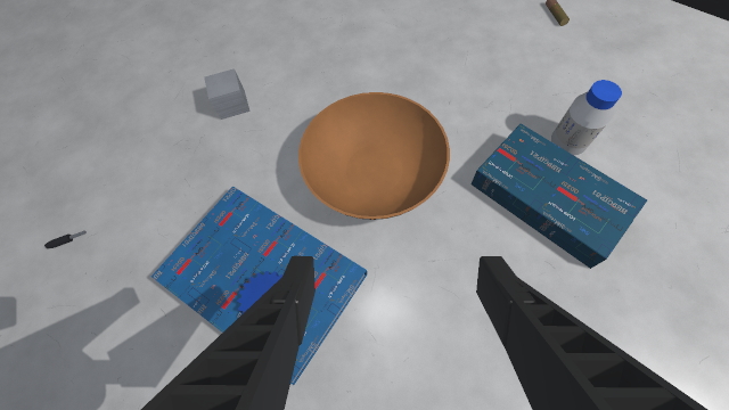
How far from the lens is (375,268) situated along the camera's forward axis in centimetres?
41.4

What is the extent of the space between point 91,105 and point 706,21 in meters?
0.92

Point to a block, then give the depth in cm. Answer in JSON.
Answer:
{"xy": [227, 93], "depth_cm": 48.3}

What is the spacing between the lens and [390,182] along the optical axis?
456 mm

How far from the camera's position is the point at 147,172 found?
485 mm

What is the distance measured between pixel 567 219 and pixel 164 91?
0.56m

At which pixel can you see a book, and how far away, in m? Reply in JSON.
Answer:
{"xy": [252, 251], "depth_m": 0.410}

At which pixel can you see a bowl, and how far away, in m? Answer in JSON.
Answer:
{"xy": [374, 155], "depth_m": 0.475}

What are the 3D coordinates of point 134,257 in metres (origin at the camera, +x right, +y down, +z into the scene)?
(-0.266, 0.061, 0.433)

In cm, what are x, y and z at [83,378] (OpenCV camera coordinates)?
(-28.4, 17.6, 37.8)

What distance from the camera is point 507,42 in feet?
1.83

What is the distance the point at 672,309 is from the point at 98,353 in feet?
1.94

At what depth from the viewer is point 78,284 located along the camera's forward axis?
42.2 centimetres

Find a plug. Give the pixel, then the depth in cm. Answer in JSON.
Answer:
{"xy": [63, 240], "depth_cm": 43.8}

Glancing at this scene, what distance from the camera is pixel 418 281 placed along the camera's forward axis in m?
0.41

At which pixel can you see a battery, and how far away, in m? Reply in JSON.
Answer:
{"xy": [557, 11], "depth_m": 0.563}

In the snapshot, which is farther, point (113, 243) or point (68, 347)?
point (113, 243)

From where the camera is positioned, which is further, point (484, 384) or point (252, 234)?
point (252, 234)

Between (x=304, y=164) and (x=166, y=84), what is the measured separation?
28.5 cm

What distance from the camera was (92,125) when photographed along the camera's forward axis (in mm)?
524

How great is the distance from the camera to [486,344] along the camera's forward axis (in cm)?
37.3

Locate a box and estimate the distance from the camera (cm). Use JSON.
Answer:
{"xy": [558, 195], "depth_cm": 40.5}
